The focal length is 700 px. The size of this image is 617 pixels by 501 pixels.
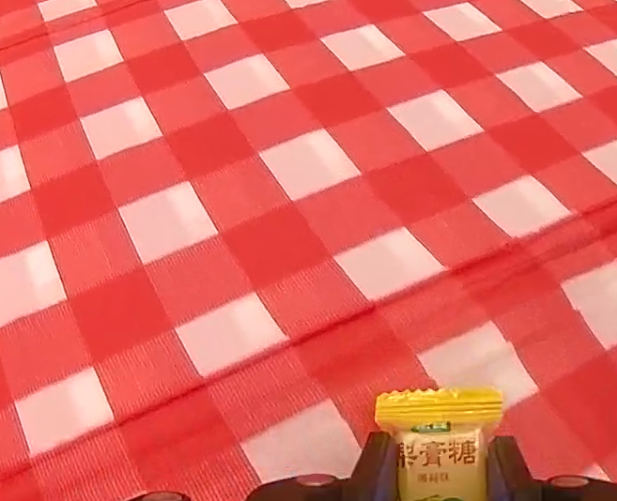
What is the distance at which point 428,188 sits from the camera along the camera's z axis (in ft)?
0.822

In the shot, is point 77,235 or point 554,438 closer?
point 554,438

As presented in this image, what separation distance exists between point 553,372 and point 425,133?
4.40 inches

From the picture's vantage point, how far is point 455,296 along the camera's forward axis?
0.218 meters

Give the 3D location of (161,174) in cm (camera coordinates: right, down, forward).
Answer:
(-5.6, -2.8, 25.8)

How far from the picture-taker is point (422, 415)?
0.155m

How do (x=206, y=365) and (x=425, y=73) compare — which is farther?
(x=425, y=73)

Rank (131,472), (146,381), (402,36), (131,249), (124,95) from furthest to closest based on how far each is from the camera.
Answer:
(402,36) → (124,95) → (131,249) → (146,381) → (131,472)

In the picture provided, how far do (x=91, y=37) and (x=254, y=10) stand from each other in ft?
0.262

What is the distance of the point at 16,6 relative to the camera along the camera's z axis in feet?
1.123

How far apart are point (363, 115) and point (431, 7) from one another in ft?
0.309

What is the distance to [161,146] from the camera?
0.877 feet

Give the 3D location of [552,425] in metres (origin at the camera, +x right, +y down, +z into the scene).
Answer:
(0.070, 0.051, 0.190)

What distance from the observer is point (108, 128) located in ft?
0.905

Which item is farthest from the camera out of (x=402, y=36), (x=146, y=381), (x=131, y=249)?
(x=402, y=36)

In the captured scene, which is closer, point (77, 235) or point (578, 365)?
point (578, 365)

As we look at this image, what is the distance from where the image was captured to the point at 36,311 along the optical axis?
22.1cm

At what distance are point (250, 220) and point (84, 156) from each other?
3.04 inches

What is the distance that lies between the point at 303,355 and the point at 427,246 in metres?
0.059

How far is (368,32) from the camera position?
0.316 metres

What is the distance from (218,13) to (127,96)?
69 millimetres

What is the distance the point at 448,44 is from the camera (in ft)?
1.014

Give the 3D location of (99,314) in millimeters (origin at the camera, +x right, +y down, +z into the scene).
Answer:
(-68, 20, 220)
